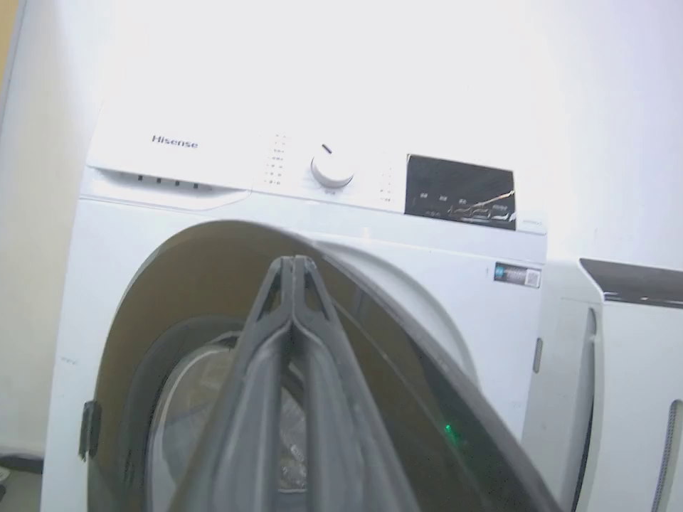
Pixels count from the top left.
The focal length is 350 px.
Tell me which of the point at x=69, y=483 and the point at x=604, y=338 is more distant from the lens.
The point at x=604, y=338 is further.
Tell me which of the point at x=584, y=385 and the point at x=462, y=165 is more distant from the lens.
The point at x=584, y=385 is further.
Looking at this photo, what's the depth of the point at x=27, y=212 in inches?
Around 30.5in.
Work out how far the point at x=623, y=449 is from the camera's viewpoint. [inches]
Roughly 28.6in from the viewpoint.
